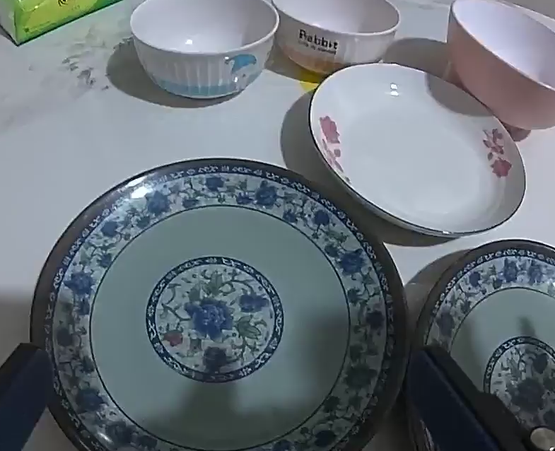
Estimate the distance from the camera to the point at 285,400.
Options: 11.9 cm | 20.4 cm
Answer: 20.4 cm
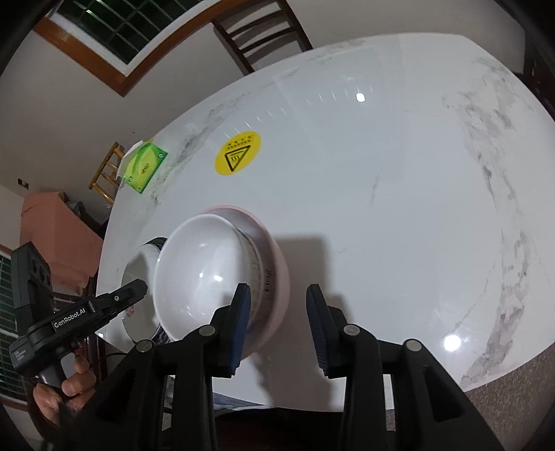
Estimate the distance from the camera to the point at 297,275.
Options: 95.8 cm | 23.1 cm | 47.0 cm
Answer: 23.1 cm
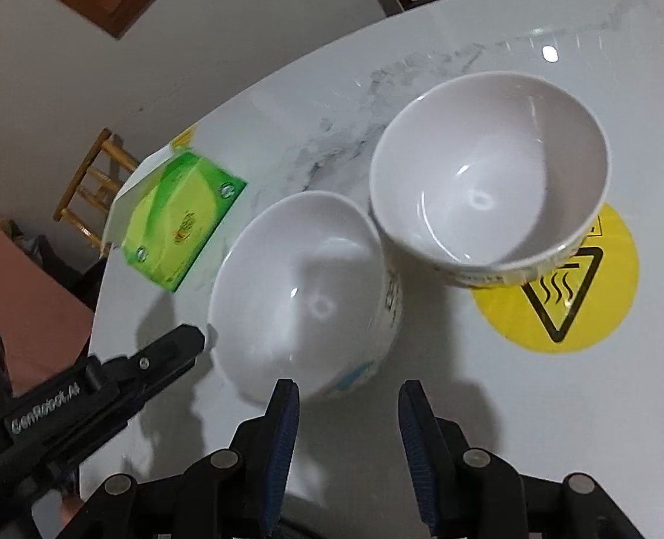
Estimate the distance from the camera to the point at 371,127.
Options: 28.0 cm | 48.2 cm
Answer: 28.0 cm
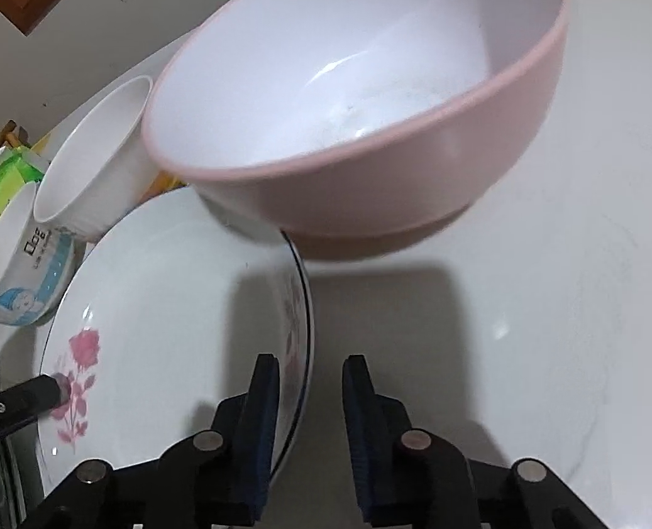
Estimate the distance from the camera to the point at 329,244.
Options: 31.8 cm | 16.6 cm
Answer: 16.6 cm
